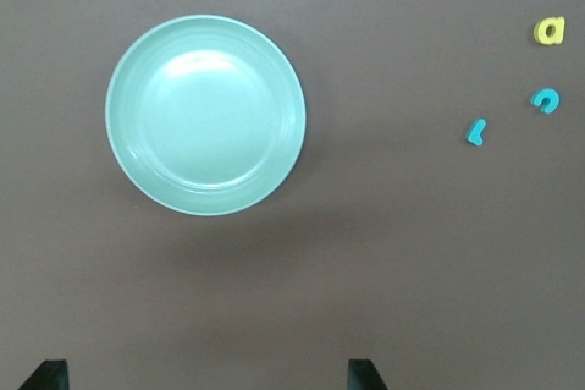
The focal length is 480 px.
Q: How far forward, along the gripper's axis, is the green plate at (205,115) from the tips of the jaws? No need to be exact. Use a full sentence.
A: The fingertips would come level with the green plate at (205,115) after a forward move of 13 in.
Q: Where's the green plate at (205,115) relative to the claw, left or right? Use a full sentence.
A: With the gripper as reference, the green plate at (205,115) sits to the left.
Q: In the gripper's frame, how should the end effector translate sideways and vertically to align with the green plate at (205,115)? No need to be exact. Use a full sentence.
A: In the end effector's frame, pointing the fingers straight at the green plate at (205,115) calls for a shift of 1 in to the left and 4 in up.
